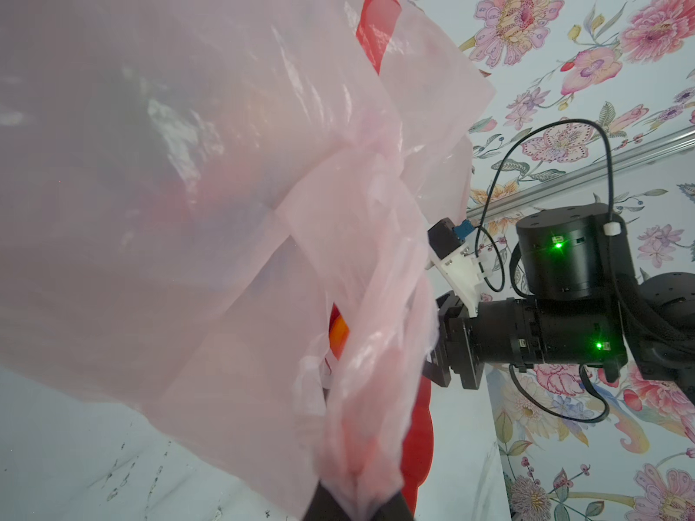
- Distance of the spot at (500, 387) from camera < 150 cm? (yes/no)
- yes
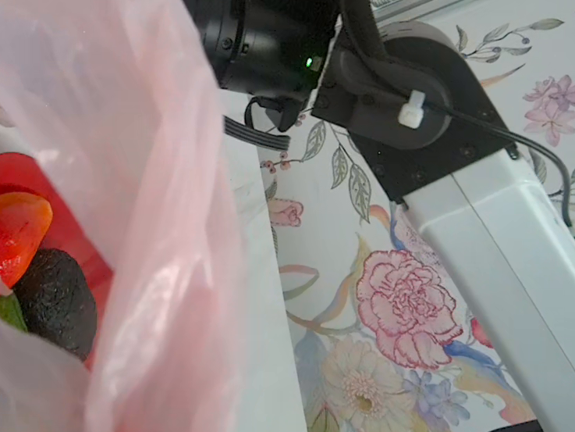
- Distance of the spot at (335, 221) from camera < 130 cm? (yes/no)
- yes
